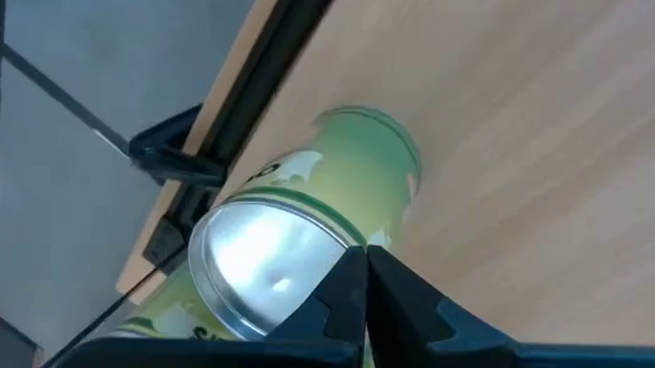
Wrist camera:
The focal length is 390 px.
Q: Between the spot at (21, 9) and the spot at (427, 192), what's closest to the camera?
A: The spot at (427, 192)
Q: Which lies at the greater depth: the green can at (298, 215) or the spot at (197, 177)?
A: The spot at (197, 177)
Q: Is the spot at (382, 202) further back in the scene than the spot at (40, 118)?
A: No
